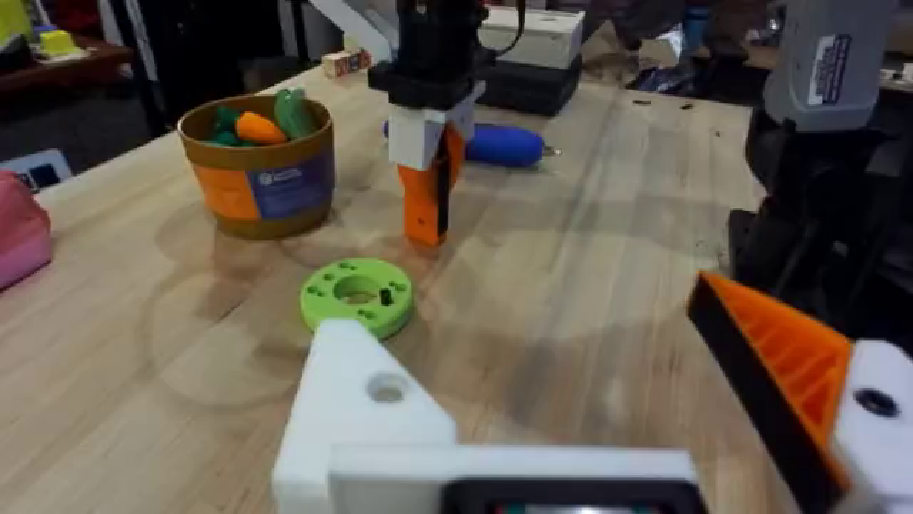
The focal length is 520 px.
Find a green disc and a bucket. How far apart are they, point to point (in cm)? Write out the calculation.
Green disc: pixel (358, 294), depth: about 43.5 cm
Bucket: pixel (260, 160), depth: about 44.3 cm
Gap across the image: about 14.2 cm
Depth gap = 44.3 - 43.5 = 0.8 cm
Total distance = sqrt(gap across the image^2 + depth gap^2) = sqrt(14.2^2 + 0.8^2) = 14.2 cm
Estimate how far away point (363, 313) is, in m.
0.392
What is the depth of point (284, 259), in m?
0.479
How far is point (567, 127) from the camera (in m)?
0.757
